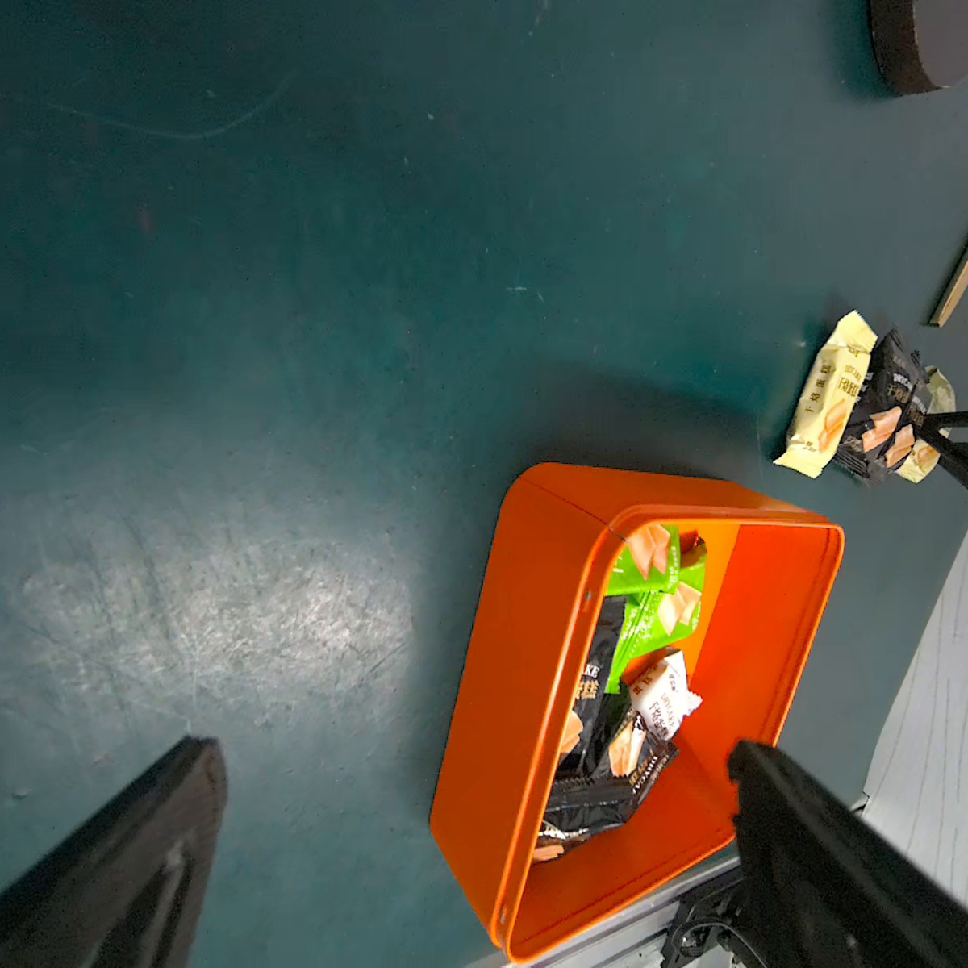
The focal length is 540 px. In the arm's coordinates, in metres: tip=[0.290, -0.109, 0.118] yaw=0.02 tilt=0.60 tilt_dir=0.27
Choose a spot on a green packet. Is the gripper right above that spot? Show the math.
Green packet: at (660, 613)
Spot straight below the gripper: (302, 542)
Gap right in the picture ~ 0.164 m
Gap up in the picture ~ -0.072 m
Picture right, in the arm's axes = (cos(yaw), sin(yaw)) = (cos(0.02), sin(0.02)) = (1.000, 0.020)
Picture up, in the arm's axes = (-sin(yaw), cos(yaw)) = (-0.020, 1.000)
Move = gap right * picture right + gap up * picture up = 0.164 * (1.000, 0.020) + (-0.072) * (-0.020, 1.000) = (0.165, -0.069) m
New position = tip + move = (0.290, -0.109) + (0.165, -0.069) = (0.455, -0.178) m
Length of the move = sqrt(0.165**2 + (-0.069)**2) = 0.179 m
Lined up (within 0.02 m)? 0.179 >= 0.02, so no
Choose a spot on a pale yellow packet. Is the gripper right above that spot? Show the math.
Pale yellow packet: at (832, 388)
Spot straight below the gripper: (302, 542)
Gap right in the picture ~ 0.299 m
Gap up in the picture ~ 0.019 m
Picture right, in the arm's axes = (cos(yaw), sin(yaw)) = (cos(0.02), sin(0.02)) = (1.000, 0.020)
Picture up, in the arm's axes = (-sin(yaw), cos(yaw)) = (-0.020, 1.000)
Move = gap right * picture right + gap up * picture up = 0.299 * (1.000, 0.020) + 0.019 * (-0.020, 1.000) = (0.299, 0.025) m
New position = tip + move = (0.290, -0.109) + (0.299, 0.025) = (0.589, -0.084) m
Length of the move = sqrt(0.299**2 + 0.025**2) = 0.300 m
Lined up (within 0.02 m)? 0.300 >= 0.02, so no
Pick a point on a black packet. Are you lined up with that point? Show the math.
Black packet: at (891, 408)
Spot straight below the gripper: (302, 542)
Gap right in the picture ~ 0.364 m
Gap up in the picture ~ 0.001 m
Picture right, in the arm's axes = (cos(yaw), sin(yaw)) = (cos(0.02), sin(0.02)) = (1.000, 0.020)
Picture up, in the arm's axes = (-sin(yaw), cos(yaw)) = (-0.020, 1.000)
Move = gap right * picture right + gap up * picture up = 0.364 * (1.000, 0.020) + 0.001 * (-0.020, 1.000) = (0.364, 0.008) m
New position = tip + move = (0.290, -0.109) + (0.364, 0.008) = (0.654, -0.101) m
Length of the move = sqrt(0.364**2 + 0.008**2) = 0.364 m
Lined up (within 0.02 m)? 0.364 >= 0.02, so no
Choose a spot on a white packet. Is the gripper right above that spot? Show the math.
White packet: at (665, 700)
Spot straight below the gripper: (302, 542)
Gap right in the picture ~ 0.182 m
Gap up in the picture ~ -0.134 m
Picture right, in the arm's axes = (cos(yaw), sin(yaw)) = (cos(0.02), sin(0.02)) = (1.000, 0.020)
Picture up, in the arm's axes = (-sin(yaw), cos(yaw)) = (-0.020, 1.000)
Move = gap right * picture right + gap up * picture up = 0.182 * (1.000, 0.020) + (-0.134) * (-0.020, 1.000) = (0.185, -0.130) m
New position = tip + move = (0.290, -0.109) + (0.185, -0.130) = (0.475, -0.239) m
Length of the move = sqrt(0.185**2 + (-0.130)**2) = 0.226 m
Lined up (within 0.02 m)? 0.226 >= 0.02, so no
